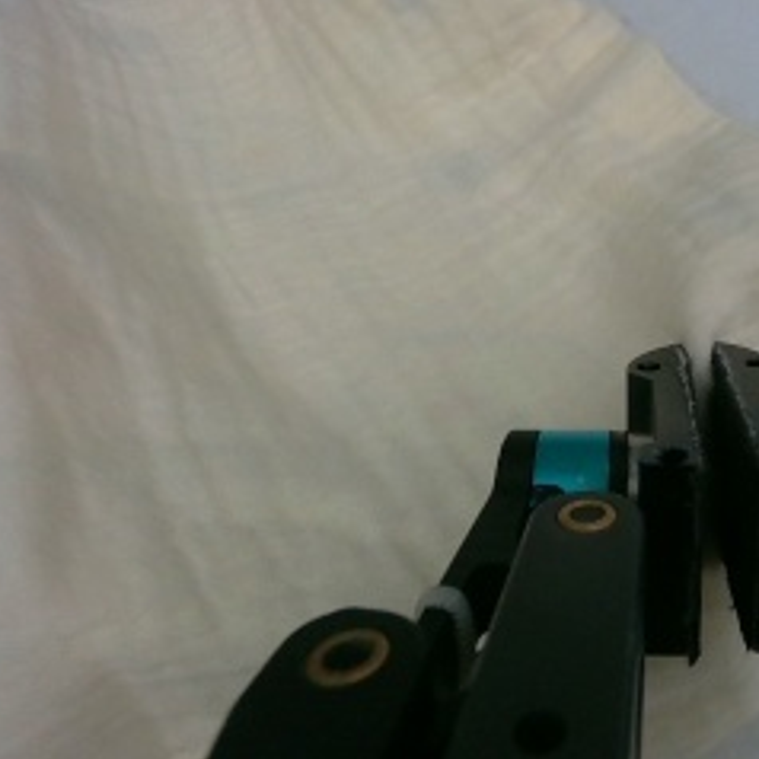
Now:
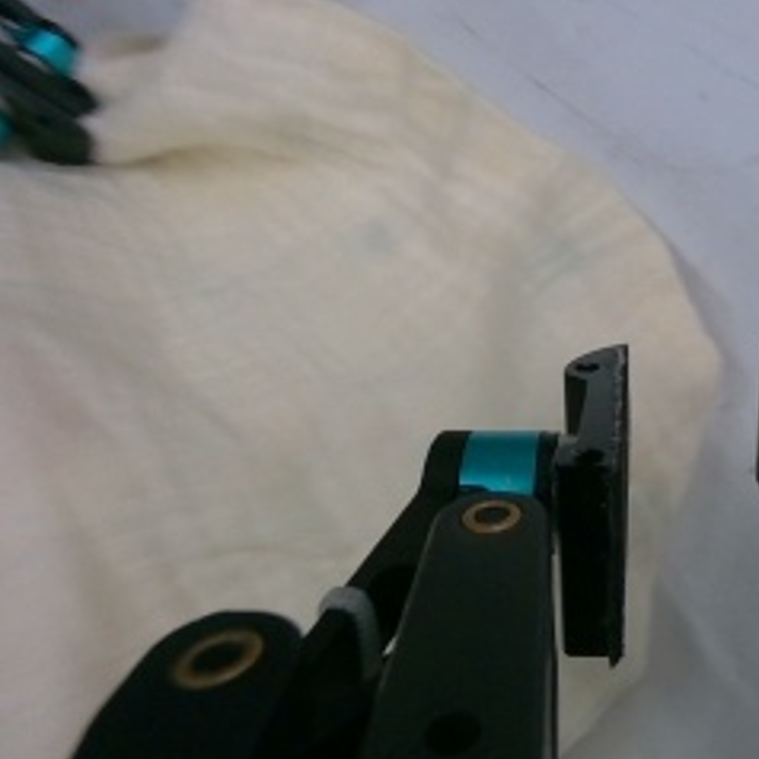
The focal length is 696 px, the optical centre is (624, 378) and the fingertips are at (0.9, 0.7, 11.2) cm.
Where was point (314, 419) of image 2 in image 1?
[360, 372]
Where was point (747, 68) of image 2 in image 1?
out of view
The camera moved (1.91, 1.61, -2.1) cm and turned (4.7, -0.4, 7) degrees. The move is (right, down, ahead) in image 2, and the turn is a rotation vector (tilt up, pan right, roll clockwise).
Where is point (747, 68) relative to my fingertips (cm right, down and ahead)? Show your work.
Same point in image 1: out of view, so can't triangulate
Depth ~ 18.6 cm
Right of the camera = (x - centre x) * depth / focal length = (747 - 624) * 18.6 / 696 = 3.3 cm
Down from the camera = (y - centre y) * depth / focal length = (68 - 378) * 18.6 / 696 = -8.3 cm
Offset = (right, down, depth) - fingertips = (3.3, -8.3, 18.6) - (0.9, 0.7, 11.2) = (2.4, -9.0, 7.4) cm
If I closed now, would that point be between the fingertips? no
